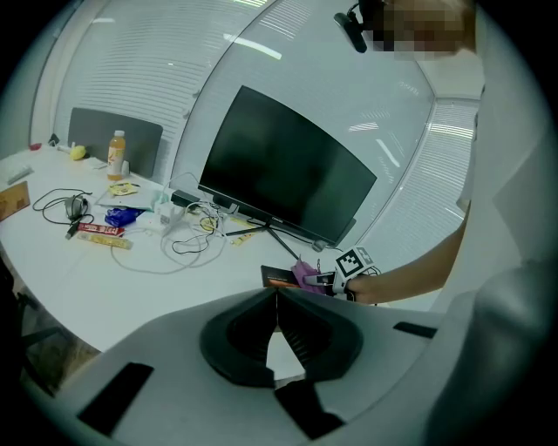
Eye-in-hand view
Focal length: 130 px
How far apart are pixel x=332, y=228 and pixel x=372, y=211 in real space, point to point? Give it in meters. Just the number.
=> 0.516
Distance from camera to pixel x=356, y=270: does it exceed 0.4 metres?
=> Nope.
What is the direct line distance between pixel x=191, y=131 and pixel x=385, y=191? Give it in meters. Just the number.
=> 1.168
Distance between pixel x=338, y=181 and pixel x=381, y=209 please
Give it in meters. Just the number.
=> 0.643
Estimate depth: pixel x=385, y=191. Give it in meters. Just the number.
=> 0.751
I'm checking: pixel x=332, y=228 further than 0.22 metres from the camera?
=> Yep.
